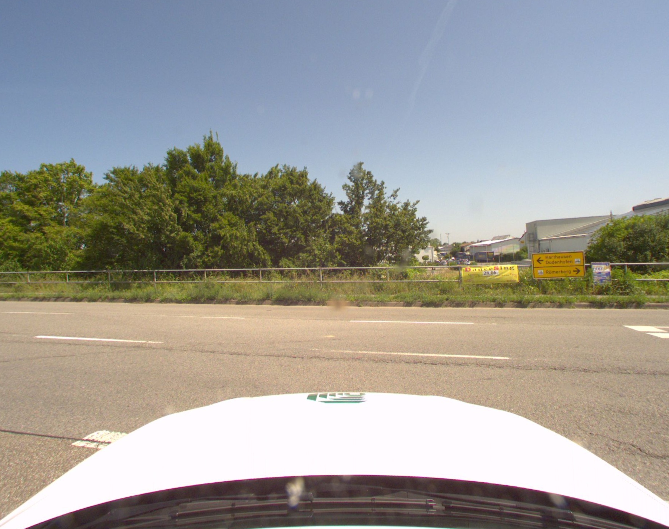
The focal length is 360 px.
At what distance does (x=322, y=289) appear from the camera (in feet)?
53.1

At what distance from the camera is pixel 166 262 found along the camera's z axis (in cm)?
2281

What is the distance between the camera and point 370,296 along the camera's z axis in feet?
42.4

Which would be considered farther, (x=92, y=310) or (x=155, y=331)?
(x=92, y=310)

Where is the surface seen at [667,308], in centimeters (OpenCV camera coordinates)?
(983, 128, 1073)

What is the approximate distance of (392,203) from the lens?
19.6 metres

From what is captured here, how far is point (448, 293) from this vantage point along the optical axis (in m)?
12.4

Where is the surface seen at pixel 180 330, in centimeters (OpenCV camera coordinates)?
(-350, 148, 818)

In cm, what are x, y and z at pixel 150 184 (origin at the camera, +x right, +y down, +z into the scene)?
(-992, -428, 1916)

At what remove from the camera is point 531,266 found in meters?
14.4

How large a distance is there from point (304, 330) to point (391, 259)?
1239 cm

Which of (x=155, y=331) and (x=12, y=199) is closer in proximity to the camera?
(x=155, y=331)

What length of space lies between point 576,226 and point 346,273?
57.4m

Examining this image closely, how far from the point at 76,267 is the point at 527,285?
24.2m

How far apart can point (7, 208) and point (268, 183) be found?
64.5ft

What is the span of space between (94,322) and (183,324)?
258cm

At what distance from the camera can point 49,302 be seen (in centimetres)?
1586

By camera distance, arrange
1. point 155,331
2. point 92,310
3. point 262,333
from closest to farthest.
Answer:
point 262,333
point 155,331
point 92,310

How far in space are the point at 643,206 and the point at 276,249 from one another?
200 ft

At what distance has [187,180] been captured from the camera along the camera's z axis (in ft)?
66.4

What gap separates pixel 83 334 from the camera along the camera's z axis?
7842 mm

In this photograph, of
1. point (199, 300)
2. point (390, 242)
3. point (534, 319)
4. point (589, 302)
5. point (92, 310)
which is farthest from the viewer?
point (390, 242)
